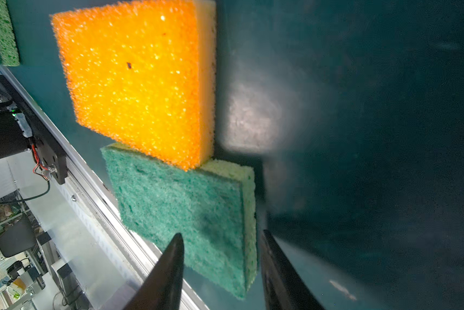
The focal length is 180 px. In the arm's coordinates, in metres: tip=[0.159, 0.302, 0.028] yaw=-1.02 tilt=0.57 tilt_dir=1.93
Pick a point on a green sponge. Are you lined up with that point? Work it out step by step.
Green sponge: at (182, 213)
Going straight down, the gripper lands at: (218, 244)
Gap right in the picture ≈ -0.024 m
Gap up in the picture ≈ 0.009 m
Picture right, in the arm's axes = (cos(yaw), sin(yaw)) = (cos(-1.02), sin(-1.02)) = (0.523, -0.852)
Picture up, in the arm's axes = (-sin(yaw), cos(yaw)) = (0.852, 0.523)
Move = gap right · picture right + gap up · picture up = -0.024 · (0.523, -0.852) + 0.009 · (0.852, 0.523) = (-0.005, 0.025) m
New position = tip + move = (0.159, 0.302) + (-0.005, 0.025) = (0.154, 0.327) m
Length of the move = √((-0.005)² + 0.025²) = 0.025 m
Lined up (within 0.02 m)? 0.025 ≥ 0.02, so no
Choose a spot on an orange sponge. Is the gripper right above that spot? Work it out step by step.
Orange sponge: at (137, 78)
Going straight down, the gripper lands at: (218, 244)
Gap right in the picture ≈ -0.042 m
Gap up in the picture ≈ 0.076 m
Picture right, in the arm's axes = (cos(yaw), sin(yaw)) = (cos(-1.02), sin(-1.02)) = (0.523, -0.852)
Picture up, in the arm's axes = (-sin(yaw), cos(yaw)) = (0.852, 0.523)
Move = gap right · picture right + gap up · picture up = -0.042 · (0.523, -0.852) + 0.076 · (0.852, 0.523) = (0.043, 0.076) m
New position = tip + move = (0.159, 0.302) + (0.043, 0.076) = (0.202, 0.378) m
Length of the move = √(0.043² + 0.076²) = 0.087 m
Lined up (within 0.02 m)? 0.087 ≥ 0.02, so no
